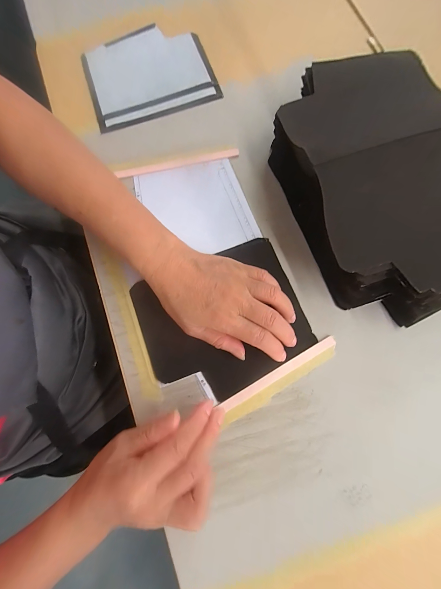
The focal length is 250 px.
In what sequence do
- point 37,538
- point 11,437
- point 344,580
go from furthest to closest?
point 344,580 > point 11,437 > point 37,538

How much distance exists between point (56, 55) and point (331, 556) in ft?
2.729

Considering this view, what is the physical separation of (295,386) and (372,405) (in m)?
0.083

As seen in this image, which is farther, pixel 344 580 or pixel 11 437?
pixel 344 580

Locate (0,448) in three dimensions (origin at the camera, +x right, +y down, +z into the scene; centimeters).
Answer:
(-22.4, 15.7, 25.4)

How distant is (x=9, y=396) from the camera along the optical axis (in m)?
0.207

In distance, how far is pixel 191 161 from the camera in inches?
12.56

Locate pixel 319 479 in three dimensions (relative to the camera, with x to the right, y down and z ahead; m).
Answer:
(0.096, 0.180, 0.242)

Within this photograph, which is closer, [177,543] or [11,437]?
[177,543]

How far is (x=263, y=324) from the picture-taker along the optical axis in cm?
23.4

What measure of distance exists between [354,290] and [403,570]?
0.345 metres

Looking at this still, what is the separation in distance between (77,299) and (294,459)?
324 mm

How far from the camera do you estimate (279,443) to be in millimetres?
252

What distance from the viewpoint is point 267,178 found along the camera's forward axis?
31.7cm

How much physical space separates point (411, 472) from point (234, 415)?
0.601ft

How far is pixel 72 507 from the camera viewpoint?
0.715ft

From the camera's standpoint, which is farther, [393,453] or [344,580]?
[344,580]

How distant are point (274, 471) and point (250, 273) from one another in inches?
7.78

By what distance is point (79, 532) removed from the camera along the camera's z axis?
0.222m

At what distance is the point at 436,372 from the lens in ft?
0.890

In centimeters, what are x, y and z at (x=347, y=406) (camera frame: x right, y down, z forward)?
(13.2, 11.7, 26.0)

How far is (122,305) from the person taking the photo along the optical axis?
0.282 meters

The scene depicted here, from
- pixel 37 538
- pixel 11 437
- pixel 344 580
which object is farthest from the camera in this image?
pixel 344 580
